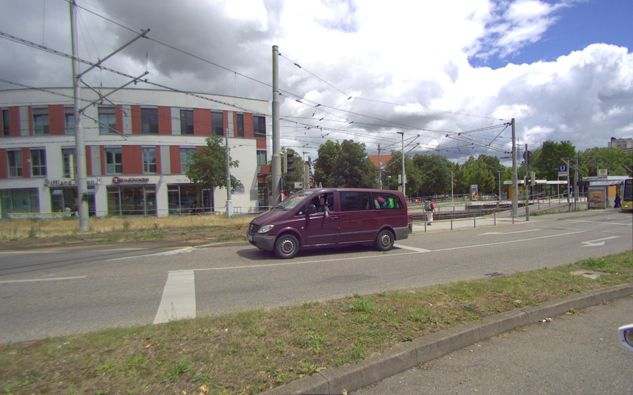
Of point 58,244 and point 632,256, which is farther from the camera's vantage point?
point 58,244

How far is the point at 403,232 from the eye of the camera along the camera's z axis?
34.0 ft

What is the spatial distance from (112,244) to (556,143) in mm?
92296

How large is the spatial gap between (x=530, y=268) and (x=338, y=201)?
5.00 meters

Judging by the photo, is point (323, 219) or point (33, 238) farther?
point (33, 238)

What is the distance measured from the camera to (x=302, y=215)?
872 centimetres

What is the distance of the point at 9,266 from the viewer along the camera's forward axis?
737 centimetres

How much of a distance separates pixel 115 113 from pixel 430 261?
1404 inches

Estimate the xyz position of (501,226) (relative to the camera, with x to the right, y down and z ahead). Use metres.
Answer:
(9.42, 1.32, 16.76)

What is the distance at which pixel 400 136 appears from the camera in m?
19.1

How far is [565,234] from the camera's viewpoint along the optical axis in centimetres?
1377

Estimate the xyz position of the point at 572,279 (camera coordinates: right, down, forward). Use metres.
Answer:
(4.40, 1.33, 5.63)

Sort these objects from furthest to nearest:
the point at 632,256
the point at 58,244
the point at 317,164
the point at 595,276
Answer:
the point at 317,164 > the point at 58,244 > the point at 632,256 > the point at 595,276

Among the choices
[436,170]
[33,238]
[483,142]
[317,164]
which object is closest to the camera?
[33,238]

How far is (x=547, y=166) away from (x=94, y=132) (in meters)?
88.9

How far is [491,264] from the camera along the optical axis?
7832 mm

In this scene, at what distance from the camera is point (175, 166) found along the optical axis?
34719mm

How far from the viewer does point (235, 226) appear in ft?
53.8

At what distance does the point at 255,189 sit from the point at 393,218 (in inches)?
1199

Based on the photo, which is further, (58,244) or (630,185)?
(630,185)

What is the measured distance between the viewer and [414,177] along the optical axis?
1767 inches

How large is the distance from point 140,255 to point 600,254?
39.3ft

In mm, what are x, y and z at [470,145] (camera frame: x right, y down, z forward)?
(12321, -4211, 26382)
